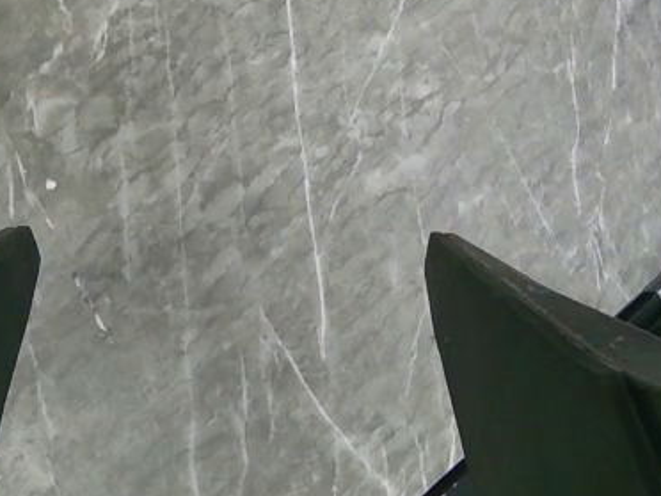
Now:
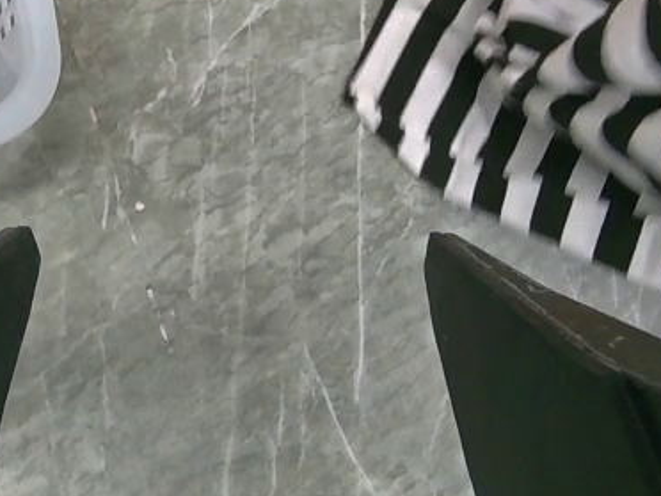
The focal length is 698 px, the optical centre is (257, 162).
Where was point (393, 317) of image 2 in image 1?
[352, 262]
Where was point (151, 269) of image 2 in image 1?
[75, 254]
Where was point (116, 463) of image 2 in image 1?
[67, 474]
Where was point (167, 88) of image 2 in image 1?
[64, 42]
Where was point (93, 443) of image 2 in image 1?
[37, 458]
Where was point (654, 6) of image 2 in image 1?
moved
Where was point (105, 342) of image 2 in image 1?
[34, 345]
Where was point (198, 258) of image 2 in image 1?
[127, 233]
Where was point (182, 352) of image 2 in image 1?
[123, 341]
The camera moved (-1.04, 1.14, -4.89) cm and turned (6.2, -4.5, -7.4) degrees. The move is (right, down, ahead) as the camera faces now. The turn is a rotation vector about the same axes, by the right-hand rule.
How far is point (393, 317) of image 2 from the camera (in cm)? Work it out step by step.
In image 1: (352, 262)
Lens distortion: small
Without the rotation = (352, 262) rotated by (-6.2, 4.5, 7.4) degrees = (392, 358)
Shift in y = 358 - 317 = 41 px
Pixels from centre = 358 - 162 = 196 px
Depth = (focal length · move down - pixels from centre · move ahead) / shift = (698 · 1.14 - 196 · (-4.89)) / 41 = (795.72 - (-958.44)) / 41 = 1754.16 / 41 = 42.8 cm
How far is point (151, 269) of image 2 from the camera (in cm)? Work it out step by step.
In image 1: (75, 254)
Lens distortion: small
Without the rotation = (75, 254) rotated by (-6.2, 4.5, 7.4) degrees = (114, 309)
Shift in y = 309 - 269 = 40 px
Pixels from centre = 309 - 162 = 147 px
Depth = (focal length · move down - pixels from centre · move ahead) / shift = (698 · 1.14 - 147 · (-4.89)) / 40 = (795.72 - (-718.83)) / 40 = 1514.55 / 40 = 37.9 cm
